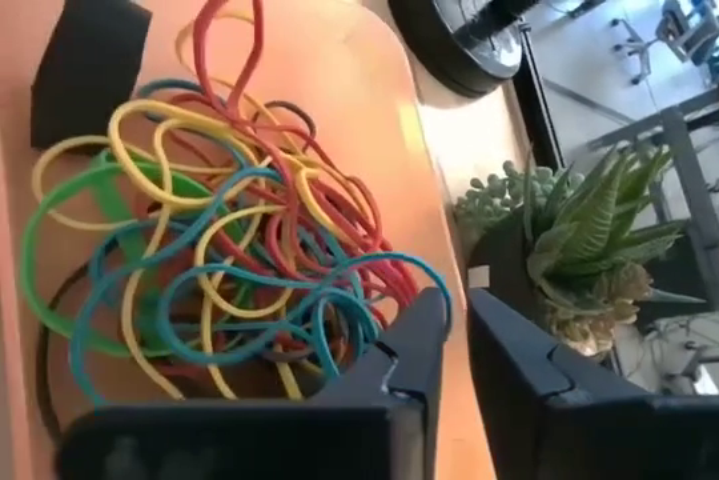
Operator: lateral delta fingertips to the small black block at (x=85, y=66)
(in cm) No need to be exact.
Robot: 10 left
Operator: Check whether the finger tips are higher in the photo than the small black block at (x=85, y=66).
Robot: no
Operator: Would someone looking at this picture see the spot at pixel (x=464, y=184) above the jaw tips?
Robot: yes
